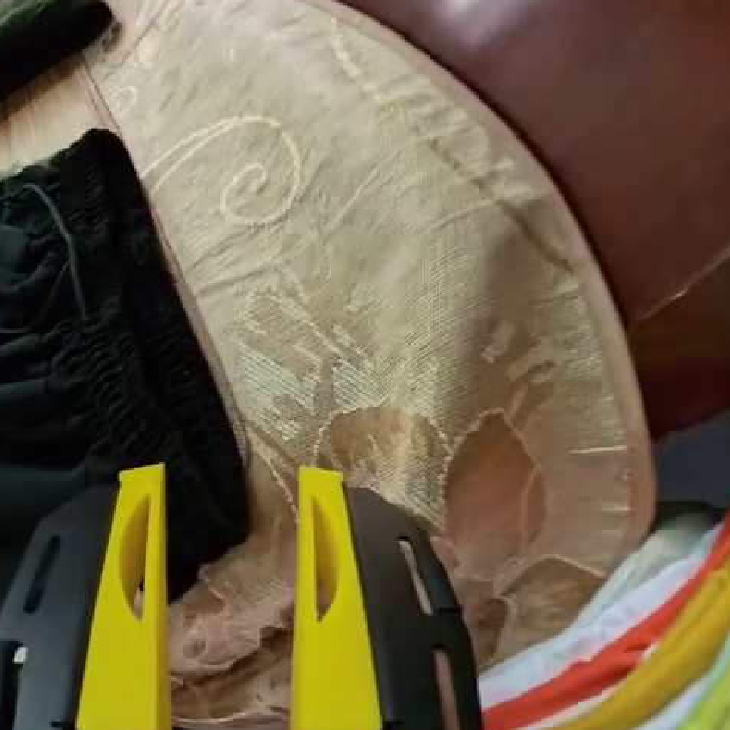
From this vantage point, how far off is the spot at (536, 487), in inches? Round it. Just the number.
9

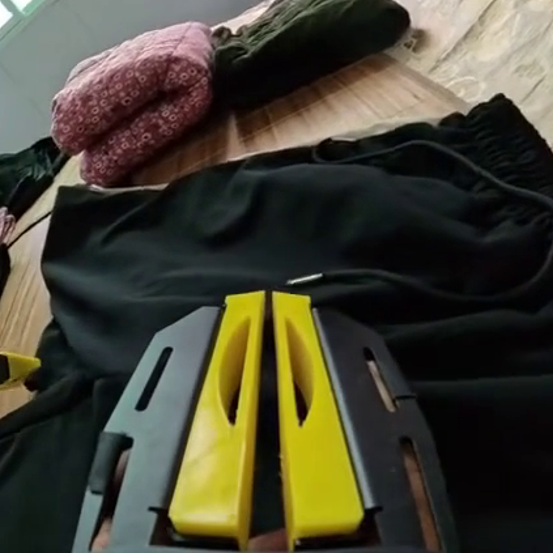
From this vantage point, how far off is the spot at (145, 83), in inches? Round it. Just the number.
21

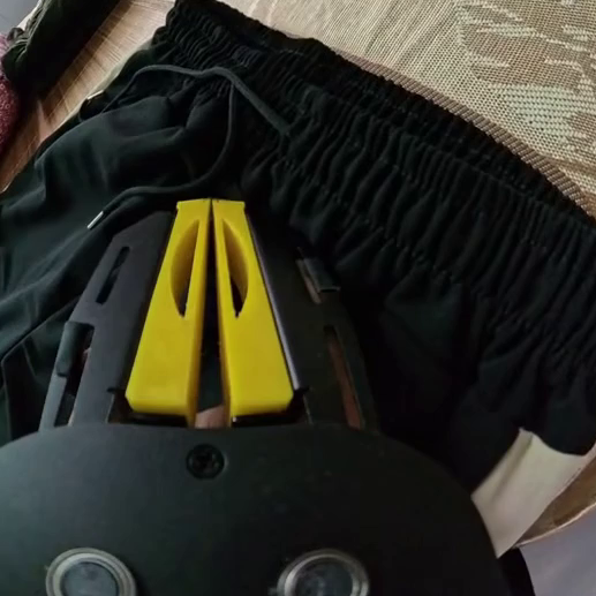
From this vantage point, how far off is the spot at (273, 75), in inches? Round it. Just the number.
6

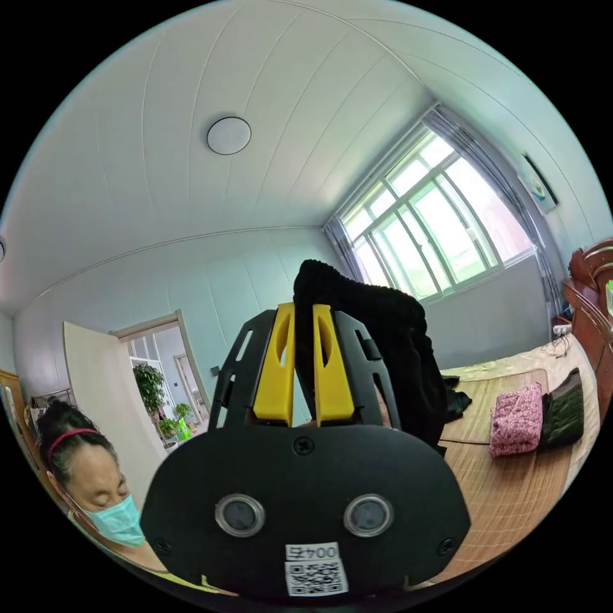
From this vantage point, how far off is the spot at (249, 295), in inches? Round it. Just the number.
104

